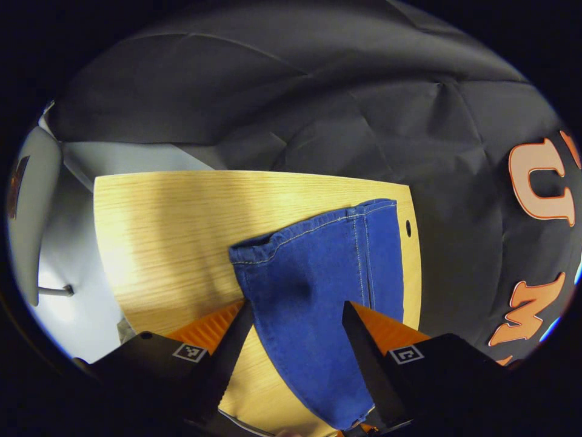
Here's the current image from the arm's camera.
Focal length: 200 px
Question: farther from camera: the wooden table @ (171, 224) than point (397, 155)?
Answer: No.

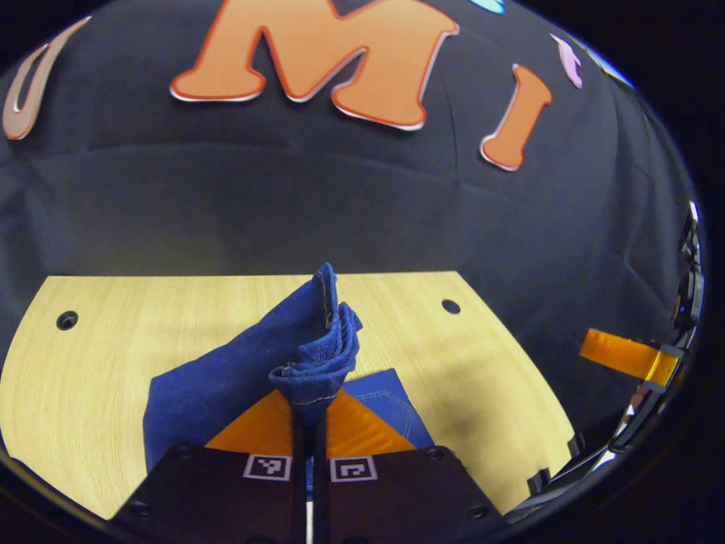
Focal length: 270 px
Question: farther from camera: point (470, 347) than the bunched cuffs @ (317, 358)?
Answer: Yes.

